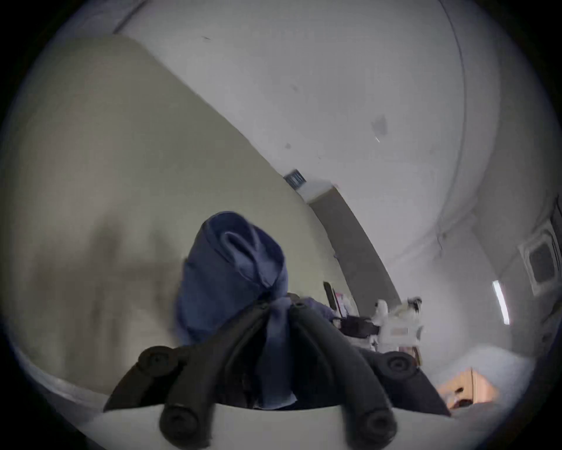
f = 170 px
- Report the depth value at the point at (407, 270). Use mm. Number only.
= 4245
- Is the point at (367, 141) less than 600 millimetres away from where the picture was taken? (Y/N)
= N.
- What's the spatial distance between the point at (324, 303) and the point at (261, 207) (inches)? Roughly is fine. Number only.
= 19
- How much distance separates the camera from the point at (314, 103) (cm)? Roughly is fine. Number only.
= 92
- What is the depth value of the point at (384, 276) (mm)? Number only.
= 890
